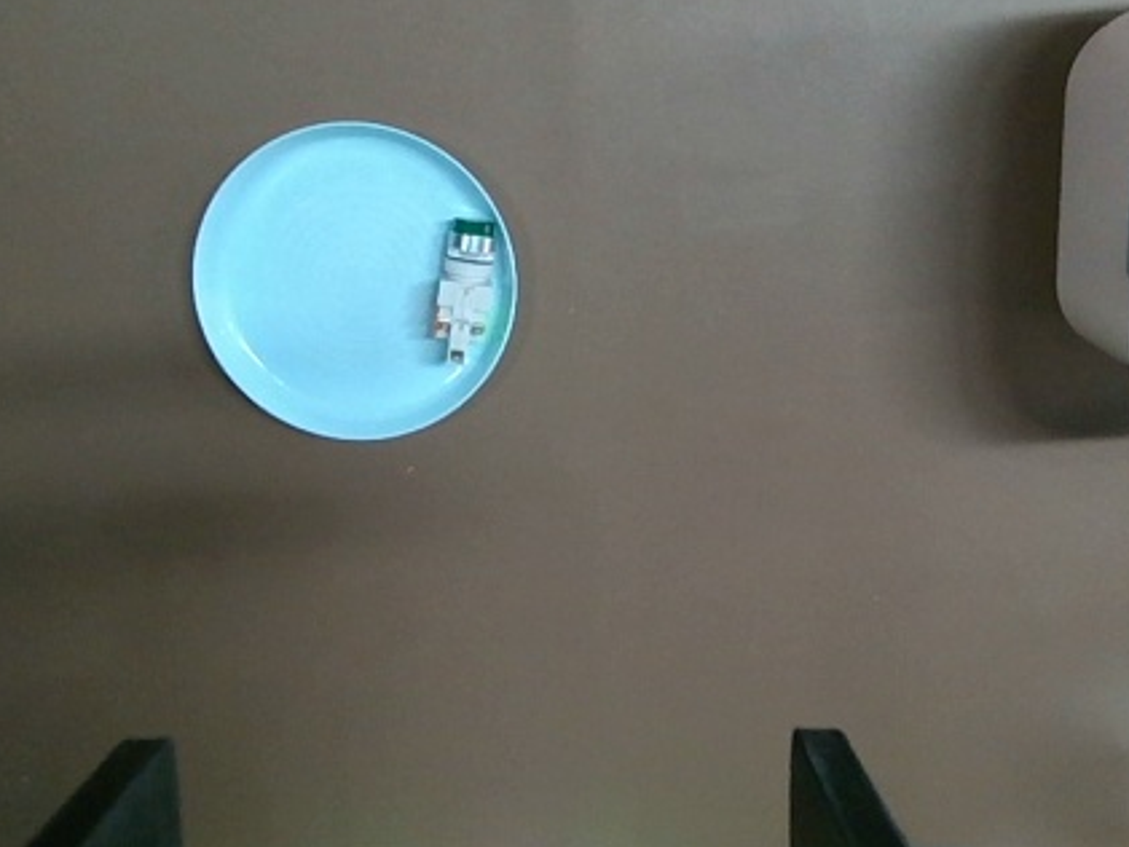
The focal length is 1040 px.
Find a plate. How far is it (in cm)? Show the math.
Pixel: (323, 231)
Edge pixels: (194, 280), (516, 280)
Apparent size = 516 - 194 = 322 px
Actual size ≈ 18.5 cm
Depth = focal length · actual size / apparent size = 1040 · 18.5 / 322 = 59.8 cm
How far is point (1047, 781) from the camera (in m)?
0.708
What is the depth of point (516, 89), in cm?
58.9
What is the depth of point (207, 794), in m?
0.687
